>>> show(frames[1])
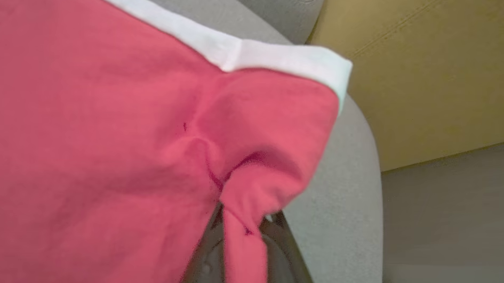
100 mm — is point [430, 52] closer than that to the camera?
No
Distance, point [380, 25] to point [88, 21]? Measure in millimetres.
324 mm
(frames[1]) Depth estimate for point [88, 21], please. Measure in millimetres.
144 mm
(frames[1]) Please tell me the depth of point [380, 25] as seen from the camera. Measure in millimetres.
341 mm
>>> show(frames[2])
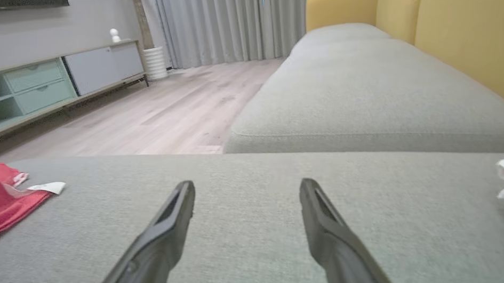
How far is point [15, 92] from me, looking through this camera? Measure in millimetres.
1664 mm
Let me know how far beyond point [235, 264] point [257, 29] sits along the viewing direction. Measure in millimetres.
3247 mm
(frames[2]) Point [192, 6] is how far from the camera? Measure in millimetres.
3504 mm
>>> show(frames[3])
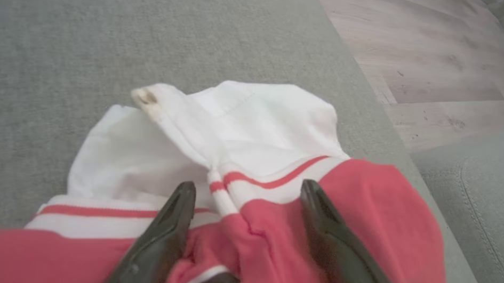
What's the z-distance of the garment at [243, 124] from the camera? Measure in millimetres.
161 mm
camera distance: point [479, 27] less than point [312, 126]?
No
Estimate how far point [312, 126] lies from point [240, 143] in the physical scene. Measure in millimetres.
54 mm
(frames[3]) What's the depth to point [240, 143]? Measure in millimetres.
148 mm
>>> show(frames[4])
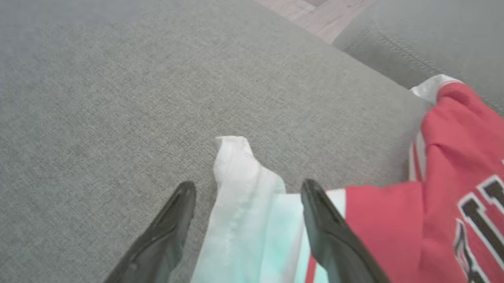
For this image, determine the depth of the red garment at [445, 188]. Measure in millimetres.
155 mm
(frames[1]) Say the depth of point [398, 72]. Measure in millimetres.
351 mm
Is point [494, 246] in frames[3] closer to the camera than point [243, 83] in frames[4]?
No
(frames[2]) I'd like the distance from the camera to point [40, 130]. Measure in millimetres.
1997 mm
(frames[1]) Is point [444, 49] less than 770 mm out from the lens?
Yes
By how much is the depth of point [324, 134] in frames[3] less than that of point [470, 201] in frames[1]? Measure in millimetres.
251 mm
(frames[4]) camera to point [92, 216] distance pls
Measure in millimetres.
136 mm
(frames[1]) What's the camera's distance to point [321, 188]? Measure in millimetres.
239 mm
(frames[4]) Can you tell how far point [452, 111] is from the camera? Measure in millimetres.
201 mm
